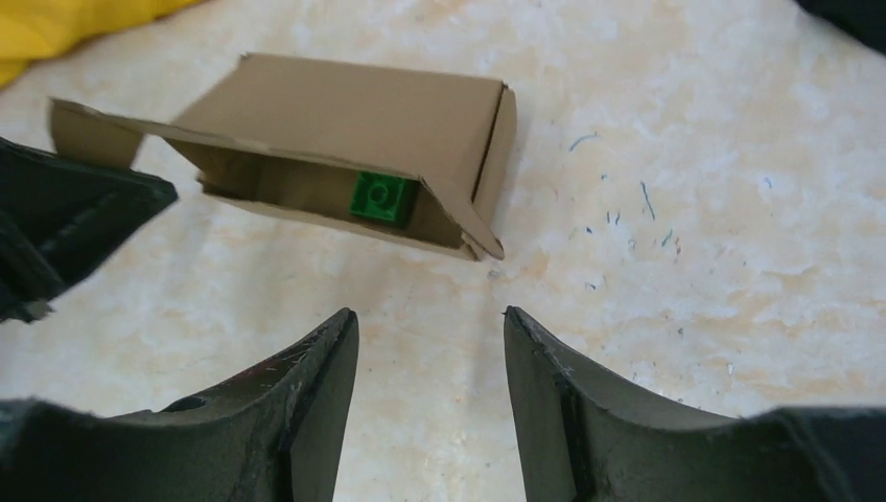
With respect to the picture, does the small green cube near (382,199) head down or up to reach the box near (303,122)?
up
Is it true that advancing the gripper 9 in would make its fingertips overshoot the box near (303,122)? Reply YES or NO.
YES
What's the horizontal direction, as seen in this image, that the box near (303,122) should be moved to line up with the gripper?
right
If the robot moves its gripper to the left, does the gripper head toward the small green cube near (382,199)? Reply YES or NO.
YES
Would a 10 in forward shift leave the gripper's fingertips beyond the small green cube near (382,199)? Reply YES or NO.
YES
